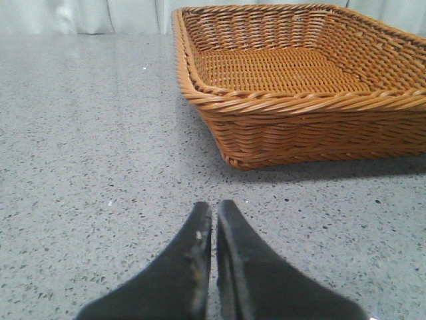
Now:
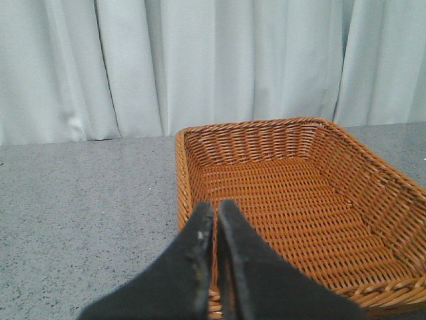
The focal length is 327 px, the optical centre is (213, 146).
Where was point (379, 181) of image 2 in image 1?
[393, 47]
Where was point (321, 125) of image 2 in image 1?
[332, 11]
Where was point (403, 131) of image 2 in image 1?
hidden
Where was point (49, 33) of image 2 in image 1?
out of view
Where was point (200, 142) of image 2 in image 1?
[199, 24]
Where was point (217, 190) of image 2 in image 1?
[217, 68]
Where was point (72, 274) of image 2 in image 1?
[61, 124]
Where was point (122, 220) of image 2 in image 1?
[115, 89]
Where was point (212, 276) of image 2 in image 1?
on the gripper
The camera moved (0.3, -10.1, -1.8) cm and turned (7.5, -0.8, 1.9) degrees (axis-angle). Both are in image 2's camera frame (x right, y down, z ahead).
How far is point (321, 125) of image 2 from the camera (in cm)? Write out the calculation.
In image 1: (332, 11)
Lens distortion: small
With the camera's turn undone = (332, 11) rotated by (-7.5, 0.8, -1.9) degrees = (328, 55)
Disparity in y = 55 − 125 = -70 px
Pixels from centre = 55 − 146 = -91 px
Depth = (focal length × move down − pixels from centre × move ahead) ÷ disparity = (327 × (-10.1) − (-91) × (-1.8)) ÷ (-70) = (-3302.7 − 163.8) ÷ (-70) = -3466.5 ÷ (-70) = 49.5 cm
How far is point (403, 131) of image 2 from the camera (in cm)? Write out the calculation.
In image 1: hidden, so can't triangulate
Estimated depth ≈ 65.0 cm
